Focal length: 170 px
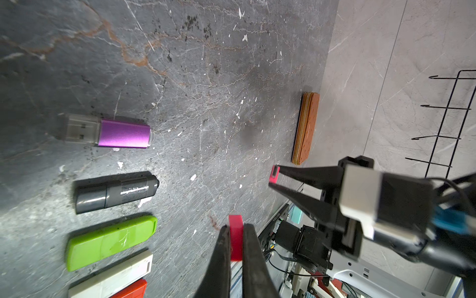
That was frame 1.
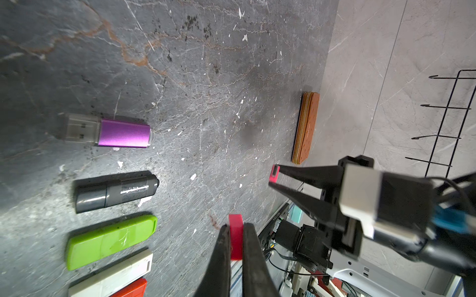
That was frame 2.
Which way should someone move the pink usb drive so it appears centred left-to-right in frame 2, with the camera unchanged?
right

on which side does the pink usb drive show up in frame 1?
left

